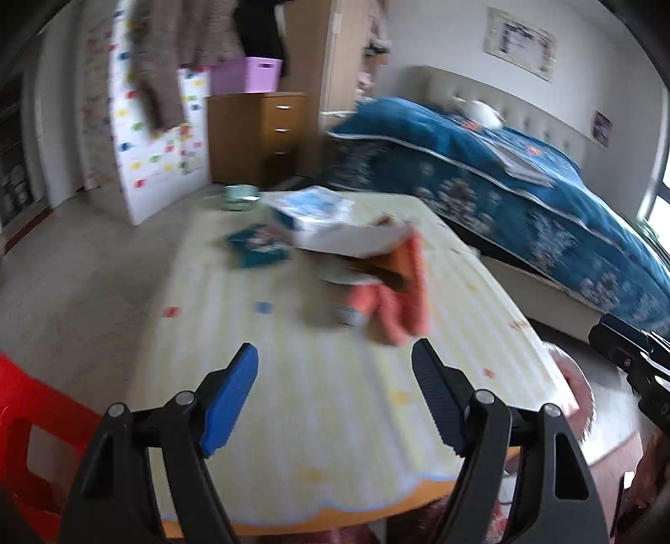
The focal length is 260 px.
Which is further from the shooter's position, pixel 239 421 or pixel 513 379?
pixel 513 379

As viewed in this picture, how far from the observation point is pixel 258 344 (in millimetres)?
209

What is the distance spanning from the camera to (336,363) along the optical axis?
206 mm

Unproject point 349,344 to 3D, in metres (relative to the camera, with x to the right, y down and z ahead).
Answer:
(0.013, 0.054, 0.221)

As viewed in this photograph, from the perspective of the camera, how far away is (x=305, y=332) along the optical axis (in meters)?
0.225

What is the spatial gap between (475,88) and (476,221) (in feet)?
6.848

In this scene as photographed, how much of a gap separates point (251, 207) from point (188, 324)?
0.233 m

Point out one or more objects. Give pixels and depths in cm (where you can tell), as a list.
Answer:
- red stool (25, 419)
- teal packet (258, 245): 28.9 cm
- orange glove (398, 301): 24.4 cm
- green bowl (241, 197): 37.2 cm
- small crumpled wrapper (350, 315): 22.5 cm
- table (318, 419): 16.8 cm

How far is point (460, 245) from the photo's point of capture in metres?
0.382

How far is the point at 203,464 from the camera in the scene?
46mm

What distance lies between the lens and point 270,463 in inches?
5.42

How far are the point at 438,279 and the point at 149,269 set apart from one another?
1039mm

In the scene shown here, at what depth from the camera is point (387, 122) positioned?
0.490m

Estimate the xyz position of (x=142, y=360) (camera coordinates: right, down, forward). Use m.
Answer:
(-0.171, 0.070, 0.175)

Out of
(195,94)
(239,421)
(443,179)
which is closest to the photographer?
(239,421)

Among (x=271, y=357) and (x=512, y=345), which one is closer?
(x=271, y=357)

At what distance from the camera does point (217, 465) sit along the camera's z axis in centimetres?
12.9

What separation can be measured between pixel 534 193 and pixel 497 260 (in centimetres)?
23.1
